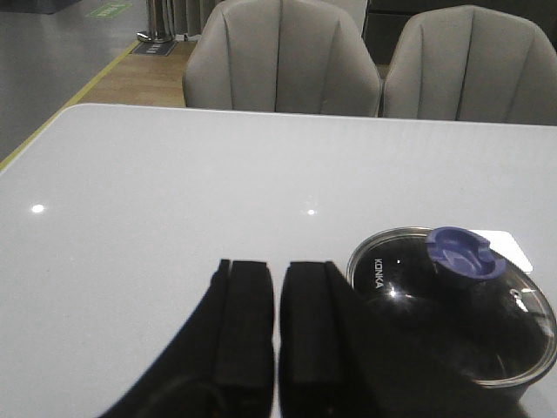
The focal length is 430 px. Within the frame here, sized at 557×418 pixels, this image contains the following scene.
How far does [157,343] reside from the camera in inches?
16.09

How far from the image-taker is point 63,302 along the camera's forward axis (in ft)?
1.448

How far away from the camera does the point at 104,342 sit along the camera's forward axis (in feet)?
1.332

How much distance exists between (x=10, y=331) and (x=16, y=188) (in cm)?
25.4

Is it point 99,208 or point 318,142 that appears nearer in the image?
point 99,208

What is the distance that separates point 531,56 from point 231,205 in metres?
0.850

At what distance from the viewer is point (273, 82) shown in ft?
3.424

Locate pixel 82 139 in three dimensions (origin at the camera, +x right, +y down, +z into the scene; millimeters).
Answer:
(-325, -85, 715)

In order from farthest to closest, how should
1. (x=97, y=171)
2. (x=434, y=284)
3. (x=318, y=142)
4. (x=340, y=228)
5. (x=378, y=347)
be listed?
(x=318, y=142), (x=97, y=171), (x=340, y=228), (x=434, y=284), (x=378, y=347)

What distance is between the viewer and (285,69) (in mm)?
1035

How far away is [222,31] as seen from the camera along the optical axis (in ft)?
3.146

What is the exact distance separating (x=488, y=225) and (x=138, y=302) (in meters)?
0.462

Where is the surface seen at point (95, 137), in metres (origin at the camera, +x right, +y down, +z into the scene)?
(-0.309, -0.091, 0.726)

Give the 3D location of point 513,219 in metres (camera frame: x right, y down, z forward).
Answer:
(0.329, 0.040, 0.606)

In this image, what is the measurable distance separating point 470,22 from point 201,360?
116.6 cm

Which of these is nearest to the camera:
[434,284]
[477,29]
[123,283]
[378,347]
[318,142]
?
[378,347]

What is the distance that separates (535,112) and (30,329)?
42.72 inches

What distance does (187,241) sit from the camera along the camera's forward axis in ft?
1.735

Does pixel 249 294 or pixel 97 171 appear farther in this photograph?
pixel 97 171

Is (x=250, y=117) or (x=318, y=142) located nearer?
(x=318, y=142)

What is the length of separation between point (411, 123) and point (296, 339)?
0.826m

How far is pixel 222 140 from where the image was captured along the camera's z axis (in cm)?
74.8

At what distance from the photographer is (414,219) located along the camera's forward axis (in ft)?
1.948
